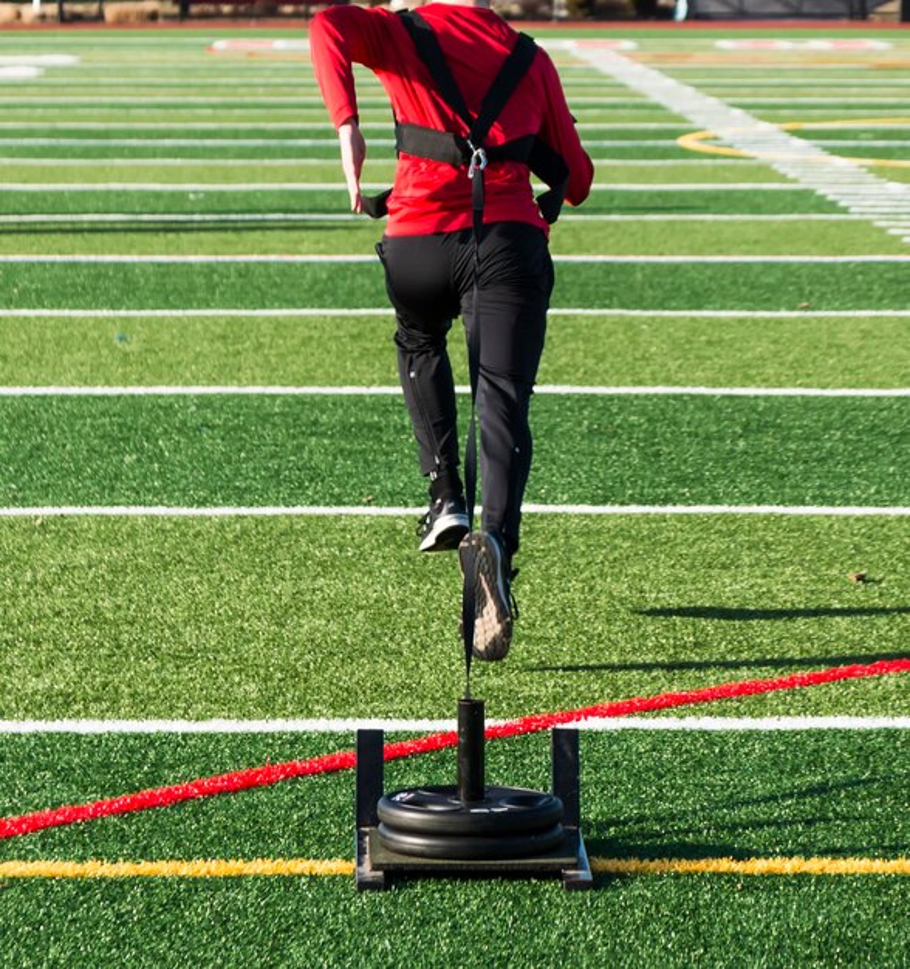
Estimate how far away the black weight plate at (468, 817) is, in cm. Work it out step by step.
Edge pixels: (377, 808), (562, 813)
Actual span ≈ 36.6 cm
Span in pixels = √((562 - 377)² + (813 - 808)²) = 185 px
Focal length ≈ 3620 px
Distance = focal length × actual span / span in pixels = 3620 × 36.6 / 185 = 716.2 cm
